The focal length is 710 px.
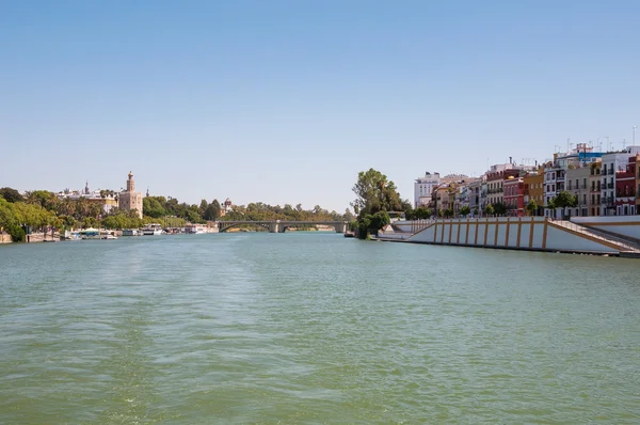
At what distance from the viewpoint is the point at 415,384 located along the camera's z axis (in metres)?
15.1

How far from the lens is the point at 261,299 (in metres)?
30.6

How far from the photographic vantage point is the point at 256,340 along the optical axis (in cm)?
2034

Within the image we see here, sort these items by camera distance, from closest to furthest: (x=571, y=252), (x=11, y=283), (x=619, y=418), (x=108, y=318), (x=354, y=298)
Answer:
(x=619, y=418)
(x=108, y=318)
(x=354, y=298)
(x=11, y=283)
(x=571, y=252)

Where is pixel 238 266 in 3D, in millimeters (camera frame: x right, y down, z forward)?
(-6253, 4128, 54094)

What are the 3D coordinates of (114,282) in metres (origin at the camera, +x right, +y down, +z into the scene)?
(-11.30, 3.84, 38.84)

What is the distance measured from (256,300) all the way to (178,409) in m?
16.9

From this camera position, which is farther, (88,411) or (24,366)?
(24,366)

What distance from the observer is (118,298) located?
30.6 metres

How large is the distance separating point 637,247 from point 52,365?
58041mm

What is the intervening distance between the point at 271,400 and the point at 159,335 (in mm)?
8063

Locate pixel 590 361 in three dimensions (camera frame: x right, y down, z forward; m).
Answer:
(6.72, 3.70, 17.55)

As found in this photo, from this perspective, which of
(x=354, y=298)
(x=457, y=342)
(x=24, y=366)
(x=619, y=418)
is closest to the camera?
(x=619, y=418)

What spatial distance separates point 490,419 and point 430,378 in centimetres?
292

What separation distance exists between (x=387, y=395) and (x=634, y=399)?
16.1ft

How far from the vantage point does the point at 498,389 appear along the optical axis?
14.8 m

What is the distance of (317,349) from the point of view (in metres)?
19.0

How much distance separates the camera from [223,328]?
22.4m

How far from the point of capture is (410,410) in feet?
43.7

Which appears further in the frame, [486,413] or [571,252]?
[571,252]

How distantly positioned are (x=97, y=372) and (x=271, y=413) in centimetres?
523

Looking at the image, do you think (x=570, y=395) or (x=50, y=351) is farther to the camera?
(x=50, y=351)

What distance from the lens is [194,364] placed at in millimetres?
16938
